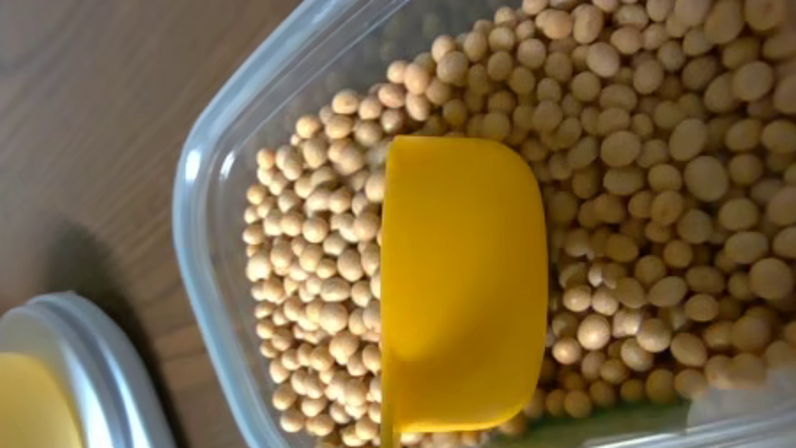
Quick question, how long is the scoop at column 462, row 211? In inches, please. 2.3 in
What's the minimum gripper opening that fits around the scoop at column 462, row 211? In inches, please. 1.2 in
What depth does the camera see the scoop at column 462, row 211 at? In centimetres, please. 10.8 cm
